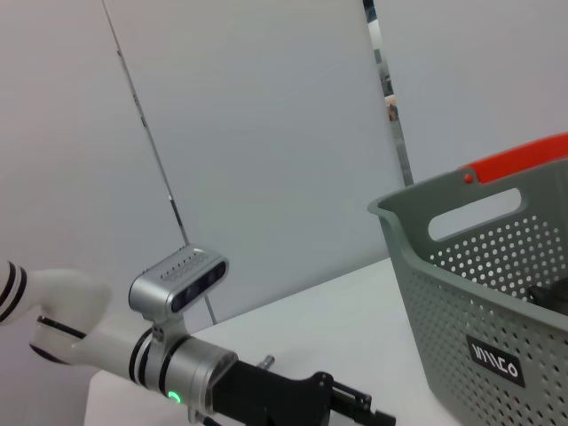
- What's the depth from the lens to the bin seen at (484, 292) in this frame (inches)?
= 13.4
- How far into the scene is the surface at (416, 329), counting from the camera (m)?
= 0.482
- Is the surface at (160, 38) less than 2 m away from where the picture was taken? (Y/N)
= Y.
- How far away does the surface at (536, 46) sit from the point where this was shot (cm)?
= 68.2
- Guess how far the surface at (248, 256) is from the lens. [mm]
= 880
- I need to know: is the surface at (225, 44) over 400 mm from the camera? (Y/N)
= Y.
